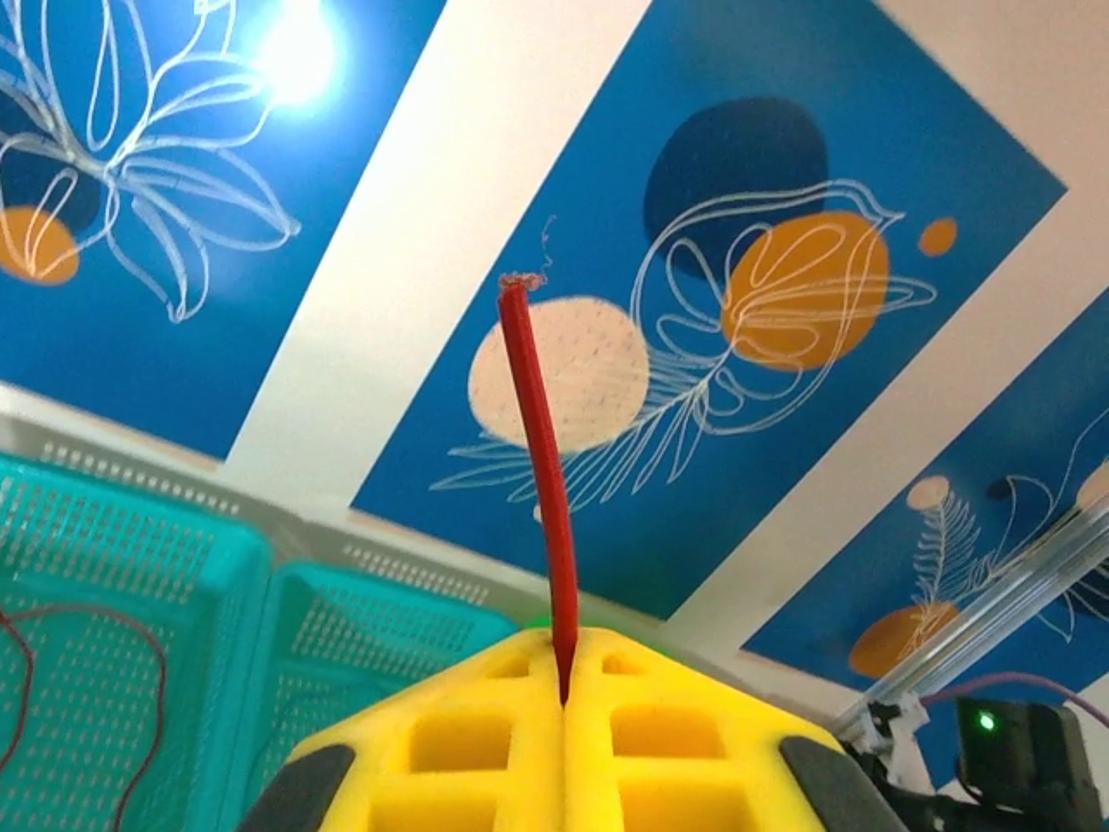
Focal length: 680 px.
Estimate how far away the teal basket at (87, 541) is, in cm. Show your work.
Physical size ≈ 18.5 cm
Edge pixels: (28, 644), (252, 644)
Size in pixels = 252 - 28 = 224 px
Distance = focal length · physical size / size in pixels = 680 · 18.5 / 224 = 56.2 cm
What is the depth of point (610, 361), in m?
0.639
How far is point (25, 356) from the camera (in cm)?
56.0
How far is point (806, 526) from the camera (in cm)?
79.0
